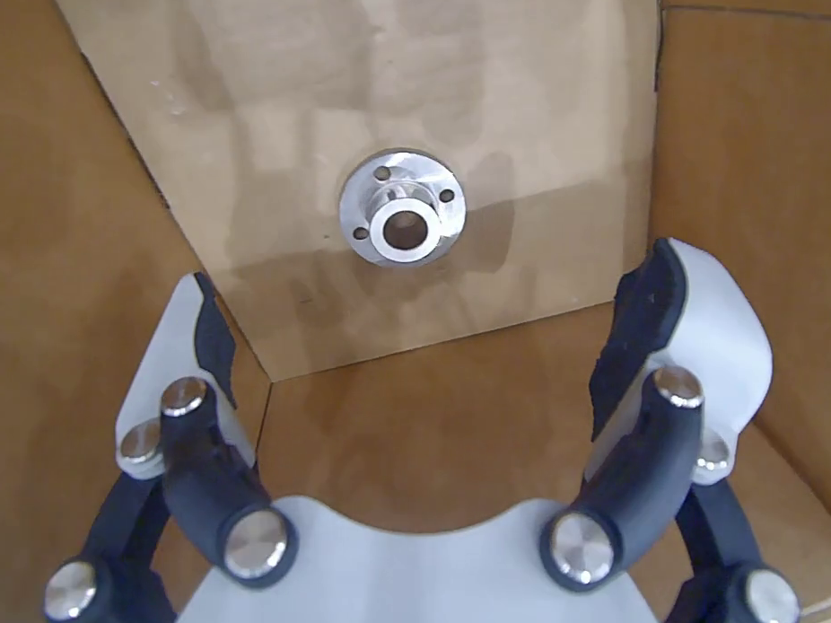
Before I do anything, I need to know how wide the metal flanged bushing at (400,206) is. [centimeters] Probably around 5.6 cm.
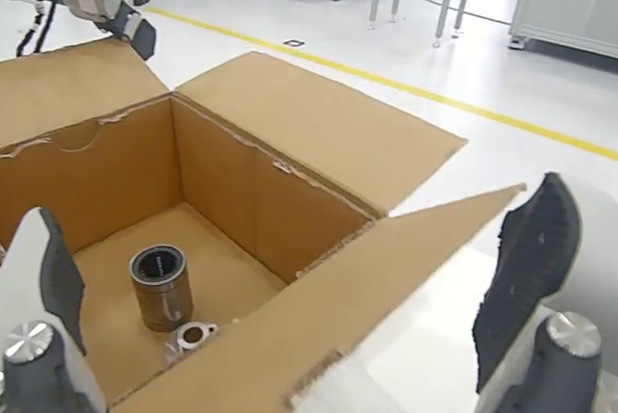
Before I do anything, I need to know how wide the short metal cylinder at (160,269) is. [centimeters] Probably around 4.5 cm.
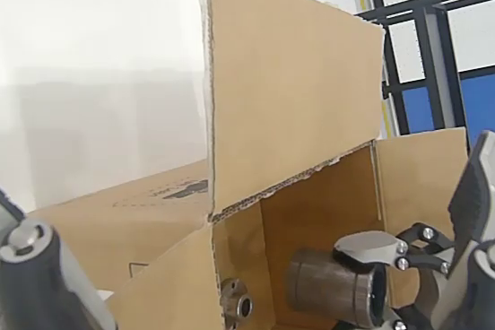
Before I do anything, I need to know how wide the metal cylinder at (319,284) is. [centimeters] Probably around 4.4 cm.
